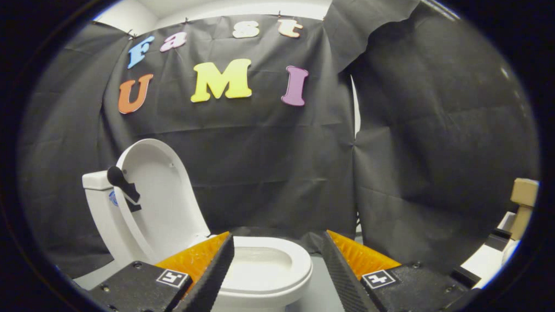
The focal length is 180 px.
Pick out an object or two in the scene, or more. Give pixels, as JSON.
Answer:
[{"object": "black flush handle", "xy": [123, 184]}]

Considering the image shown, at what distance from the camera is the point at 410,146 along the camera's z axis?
53.2cm

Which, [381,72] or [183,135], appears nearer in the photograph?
[381,72]

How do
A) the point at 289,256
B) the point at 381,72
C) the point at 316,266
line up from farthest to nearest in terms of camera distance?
the point at 316,266
the point at 381,72
the point at 289,256

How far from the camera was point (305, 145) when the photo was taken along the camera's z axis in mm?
1050

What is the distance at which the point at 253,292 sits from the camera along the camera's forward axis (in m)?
0.29

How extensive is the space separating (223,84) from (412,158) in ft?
3.55

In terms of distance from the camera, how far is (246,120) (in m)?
1.01

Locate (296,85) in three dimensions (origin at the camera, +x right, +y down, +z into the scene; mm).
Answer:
(113, -504, 1006)

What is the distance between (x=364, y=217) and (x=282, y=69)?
3.682 feet

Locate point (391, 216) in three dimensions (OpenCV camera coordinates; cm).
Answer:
(51.0, 30.1, 61.6)

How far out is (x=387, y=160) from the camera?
0.69m

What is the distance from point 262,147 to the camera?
104.1 centimetres

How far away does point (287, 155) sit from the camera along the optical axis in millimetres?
1061

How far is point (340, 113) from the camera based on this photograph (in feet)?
3.13

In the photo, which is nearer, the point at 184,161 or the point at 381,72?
the point at 381,72

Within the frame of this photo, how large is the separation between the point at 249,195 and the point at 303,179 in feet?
1.17

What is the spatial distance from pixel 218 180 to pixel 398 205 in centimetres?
100.0
